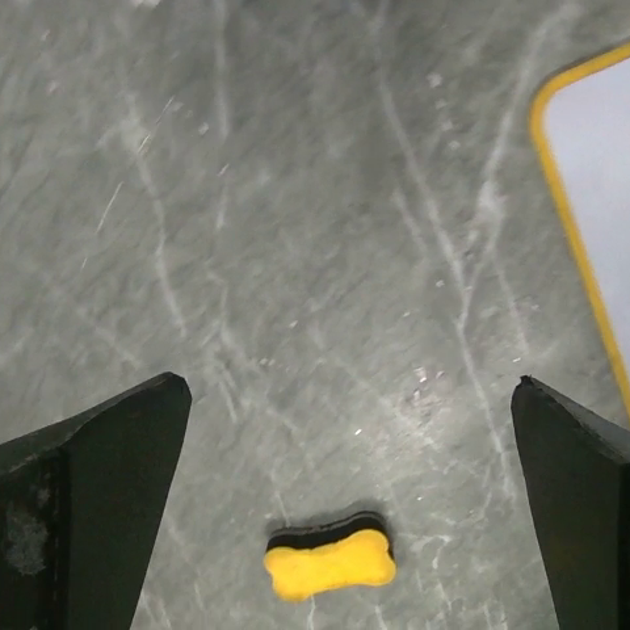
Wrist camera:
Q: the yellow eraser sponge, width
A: 3.5 centimetres
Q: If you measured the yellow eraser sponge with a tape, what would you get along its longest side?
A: 7.2 centimetres
